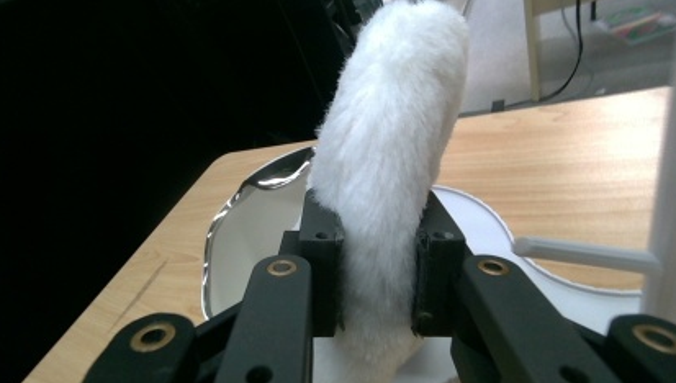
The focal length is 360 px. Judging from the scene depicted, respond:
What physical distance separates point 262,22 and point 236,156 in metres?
0.86

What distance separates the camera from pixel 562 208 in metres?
0.24

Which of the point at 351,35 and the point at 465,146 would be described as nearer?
the point at 465,146

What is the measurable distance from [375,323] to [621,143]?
0.901ft

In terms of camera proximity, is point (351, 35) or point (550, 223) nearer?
point (550, 223)

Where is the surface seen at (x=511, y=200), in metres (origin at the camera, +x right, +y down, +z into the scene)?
(0.130, 0.007, 0.265)

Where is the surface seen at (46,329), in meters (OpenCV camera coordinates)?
(-0.676, 0.321, 0.819)

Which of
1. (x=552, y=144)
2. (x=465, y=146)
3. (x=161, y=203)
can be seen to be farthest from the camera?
(x=161, y=203)

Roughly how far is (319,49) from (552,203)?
1.24 meters

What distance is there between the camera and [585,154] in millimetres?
268

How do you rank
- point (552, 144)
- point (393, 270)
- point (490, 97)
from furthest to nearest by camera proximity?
point (490, 97)
point (552, 144)
point (393, 270)

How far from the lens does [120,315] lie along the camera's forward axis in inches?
14.26

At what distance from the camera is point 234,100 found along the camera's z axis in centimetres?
131.2

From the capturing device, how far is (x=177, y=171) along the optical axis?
114.8 centimetres

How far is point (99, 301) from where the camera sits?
39.8 cm

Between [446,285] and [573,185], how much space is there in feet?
0.73

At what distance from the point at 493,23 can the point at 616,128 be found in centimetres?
218.2

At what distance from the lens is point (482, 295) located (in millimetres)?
67

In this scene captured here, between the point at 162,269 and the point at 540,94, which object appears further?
the point at 540,94

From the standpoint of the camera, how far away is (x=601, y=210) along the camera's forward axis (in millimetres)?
229

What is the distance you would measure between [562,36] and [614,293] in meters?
1.88

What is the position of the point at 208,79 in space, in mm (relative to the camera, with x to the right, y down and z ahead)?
(-443, -385, 1217)

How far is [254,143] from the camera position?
1417 millimetres
